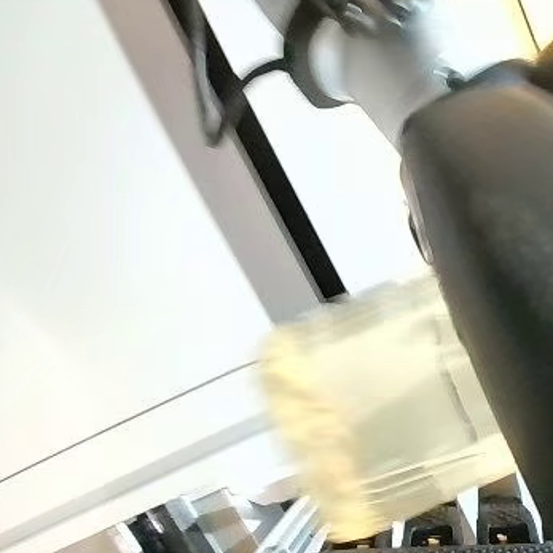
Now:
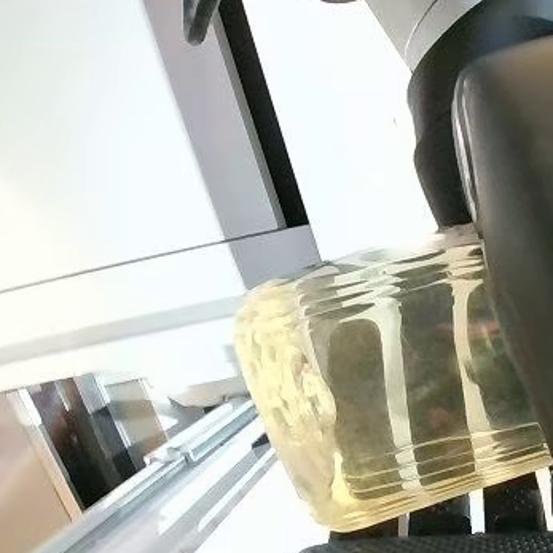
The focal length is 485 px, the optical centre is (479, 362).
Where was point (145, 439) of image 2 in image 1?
[235, 544]
